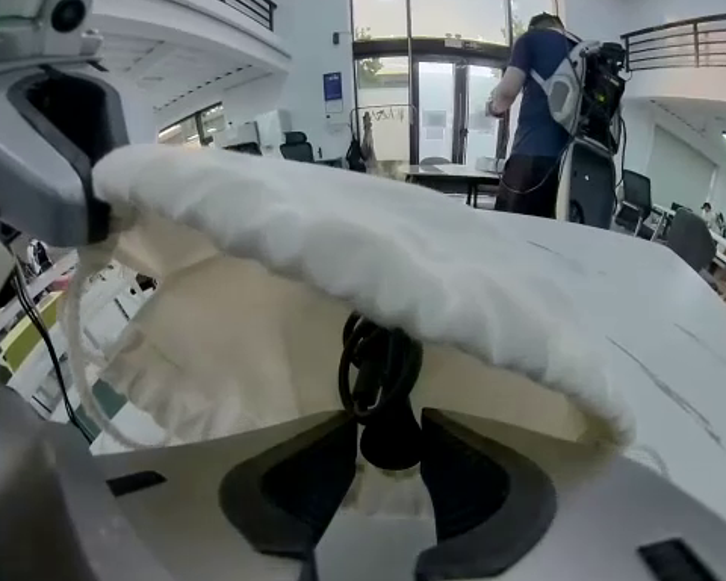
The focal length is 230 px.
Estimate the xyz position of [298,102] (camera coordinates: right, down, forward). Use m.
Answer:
(-1.149, -3.141, 3.193)

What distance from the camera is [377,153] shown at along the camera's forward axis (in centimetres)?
369.2

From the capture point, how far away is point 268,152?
3.419 metres

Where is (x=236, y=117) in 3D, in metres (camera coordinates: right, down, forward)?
(-2.362, -3.118, 3.366)

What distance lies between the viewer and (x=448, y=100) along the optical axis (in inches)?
118.64

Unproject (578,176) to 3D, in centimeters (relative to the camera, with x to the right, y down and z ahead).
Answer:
(81.5, -45.4, 60.3)

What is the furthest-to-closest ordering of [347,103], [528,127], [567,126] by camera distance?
[347,103]
[528,127]
[567,126]

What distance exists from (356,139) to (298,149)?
4.256 feet

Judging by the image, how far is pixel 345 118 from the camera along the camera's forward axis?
3.273 metres

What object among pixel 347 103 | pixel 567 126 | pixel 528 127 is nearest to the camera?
pixel 567 126

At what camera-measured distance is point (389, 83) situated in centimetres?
301.9

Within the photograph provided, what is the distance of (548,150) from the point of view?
62.1 centimetres

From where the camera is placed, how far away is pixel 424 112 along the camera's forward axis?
320.9 cm

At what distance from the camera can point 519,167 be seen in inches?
29.64

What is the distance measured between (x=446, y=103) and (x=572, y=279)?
4.370 meters

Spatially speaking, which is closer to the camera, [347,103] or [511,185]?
[511,185]

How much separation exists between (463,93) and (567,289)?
4.490m

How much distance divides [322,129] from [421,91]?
1758 millimetres

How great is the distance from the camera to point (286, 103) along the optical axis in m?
3.218

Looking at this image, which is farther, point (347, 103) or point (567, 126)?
point (347, 103)

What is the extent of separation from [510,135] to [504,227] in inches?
174.70

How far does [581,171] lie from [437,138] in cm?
357.2

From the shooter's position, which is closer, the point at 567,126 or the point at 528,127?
the point at 567,126
